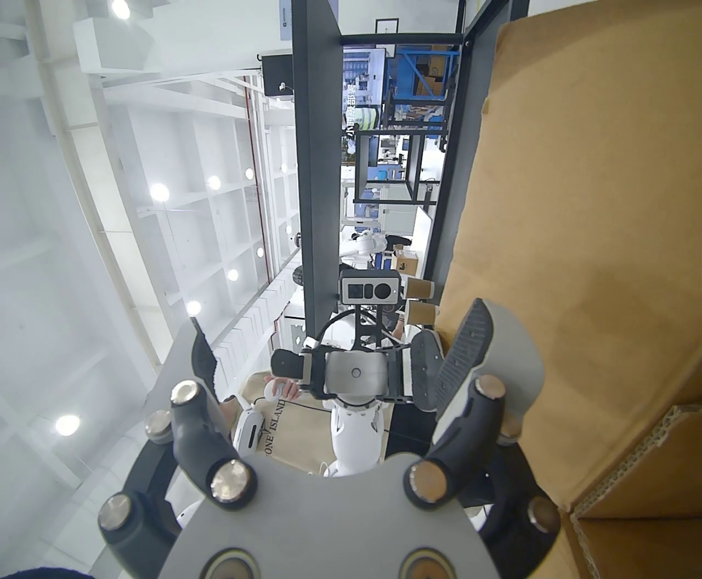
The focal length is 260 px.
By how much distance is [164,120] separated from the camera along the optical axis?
11.832ft

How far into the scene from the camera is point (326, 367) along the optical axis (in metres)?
0.236

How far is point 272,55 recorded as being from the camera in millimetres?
2730

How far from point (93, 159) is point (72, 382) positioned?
2.619 m

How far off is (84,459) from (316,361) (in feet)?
14.441

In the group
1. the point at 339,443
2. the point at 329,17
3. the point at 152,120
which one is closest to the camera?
the point at 339,443

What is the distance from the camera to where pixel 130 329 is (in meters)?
3.523

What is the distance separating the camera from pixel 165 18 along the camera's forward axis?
265.0cm

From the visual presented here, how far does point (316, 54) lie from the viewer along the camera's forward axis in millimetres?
457

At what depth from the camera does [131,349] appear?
11.616 ft

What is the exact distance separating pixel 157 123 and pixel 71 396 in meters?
3.626

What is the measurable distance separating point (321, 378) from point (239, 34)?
153.91 inches

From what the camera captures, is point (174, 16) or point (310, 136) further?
point (174, 16)

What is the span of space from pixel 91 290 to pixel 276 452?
3.750m

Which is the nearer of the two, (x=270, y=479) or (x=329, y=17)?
(x=270, y=479)

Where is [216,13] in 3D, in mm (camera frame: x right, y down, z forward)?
(-1352, -3023, 2576)

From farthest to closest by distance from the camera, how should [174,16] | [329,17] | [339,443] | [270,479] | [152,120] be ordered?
[152,120] > [174,16] > [329,17] > [339,443] > [270,479]

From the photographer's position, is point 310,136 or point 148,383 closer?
point 310,136

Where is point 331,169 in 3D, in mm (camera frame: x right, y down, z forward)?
(-26, -293, 632)

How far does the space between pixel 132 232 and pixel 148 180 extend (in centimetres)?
83.9

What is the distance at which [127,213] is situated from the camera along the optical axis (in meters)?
3.175

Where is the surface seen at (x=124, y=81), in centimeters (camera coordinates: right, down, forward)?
(-268.5, -261.4, 298.3)

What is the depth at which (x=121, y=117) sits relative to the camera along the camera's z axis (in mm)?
3145
